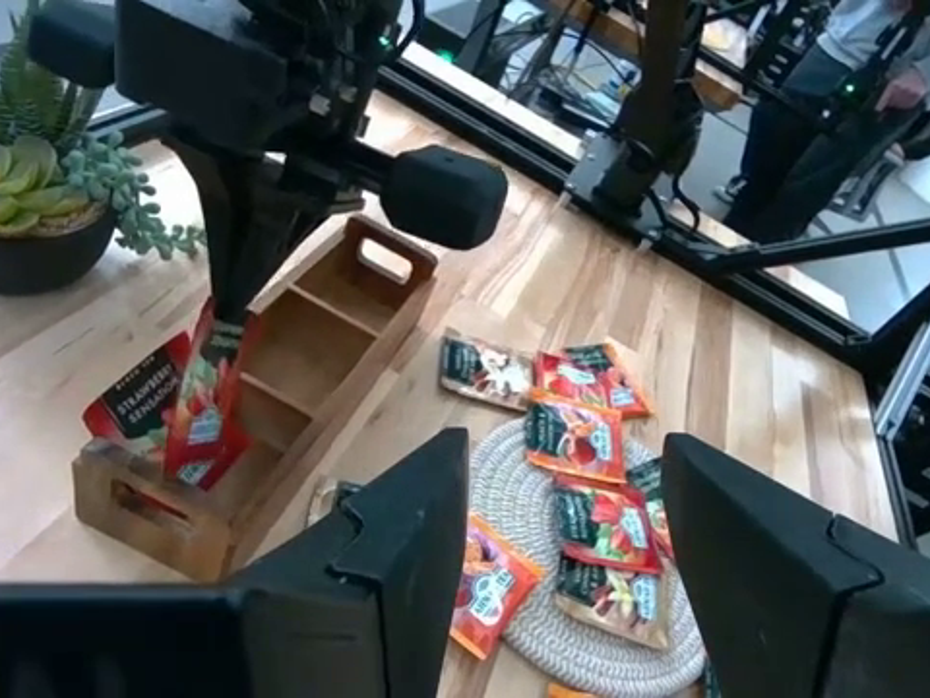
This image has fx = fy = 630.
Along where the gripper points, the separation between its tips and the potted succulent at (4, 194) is 0.22 metres.
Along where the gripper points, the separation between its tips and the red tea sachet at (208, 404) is 0.17 metres.
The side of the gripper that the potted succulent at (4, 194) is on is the left.
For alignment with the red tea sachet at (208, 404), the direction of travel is left.
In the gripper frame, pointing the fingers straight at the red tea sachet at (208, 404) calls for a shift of 0.16 metres to the left and 0.07 metres down.
